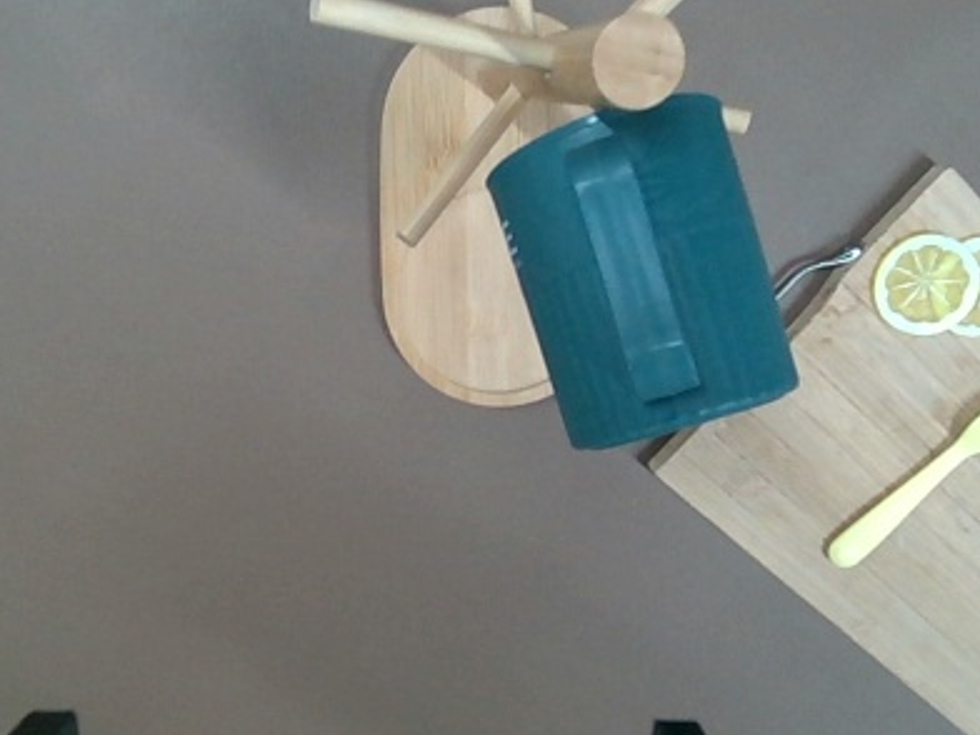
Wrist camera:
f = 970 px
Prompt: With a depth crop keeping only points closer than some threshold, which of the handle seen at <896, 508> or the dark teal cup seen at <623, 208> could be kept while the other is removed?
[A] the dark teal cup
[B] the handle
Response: A

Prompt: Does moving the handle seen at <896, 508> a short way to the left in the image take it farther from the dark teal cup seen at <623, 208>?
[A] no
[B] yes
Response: A

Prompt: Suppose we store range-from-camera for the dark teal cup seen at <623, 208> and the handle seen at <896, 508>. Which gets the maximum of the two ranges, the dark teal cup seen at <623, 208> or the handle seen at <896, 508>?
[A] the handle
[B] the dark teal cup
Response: A

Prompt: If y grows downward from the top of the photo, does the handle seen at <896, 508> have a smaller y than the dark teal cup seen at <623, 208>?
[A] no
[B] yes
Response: A

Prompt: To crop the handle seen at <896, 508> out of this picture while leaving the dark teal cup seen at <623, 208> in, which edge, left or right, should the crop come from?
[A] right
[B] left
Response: A

